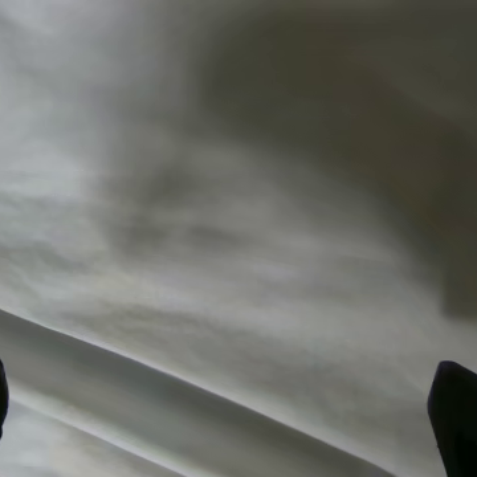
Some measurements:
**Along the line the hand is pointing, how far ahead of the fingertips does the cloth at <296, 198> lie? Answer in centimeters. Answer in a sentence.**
The gripper's remaining advance to be level with the cloth at <296, 198> is 3.5cm.

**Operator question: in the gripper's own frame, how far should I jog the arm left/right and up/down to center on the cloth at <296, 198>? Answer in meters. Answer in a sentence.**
The alignment correction needed for the cloth at <296, 198> in the gripper frame is 0.021m right and 0.033m up.

